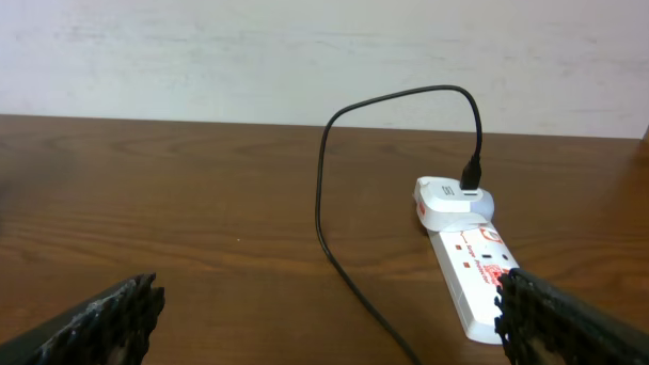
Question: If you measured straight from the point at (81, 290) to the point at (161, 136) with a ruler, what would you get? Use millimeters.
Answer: Around 316 millimeters

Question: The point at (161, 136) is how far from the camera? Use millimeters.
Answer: Around 555 millimeters

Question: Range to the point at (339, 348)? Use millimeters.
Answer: Around 257 millimeters

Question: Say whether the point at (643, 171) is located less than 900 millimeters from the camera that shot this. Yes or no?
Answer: Yes

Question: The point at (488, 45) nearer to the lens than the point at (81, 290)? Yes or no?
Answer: No

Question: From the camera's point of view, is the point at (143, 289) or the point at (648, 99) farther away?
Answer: The point at (648, 99)

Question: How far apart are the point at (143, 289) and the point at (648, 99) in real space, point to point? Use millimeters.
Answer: Around 786 millimeters

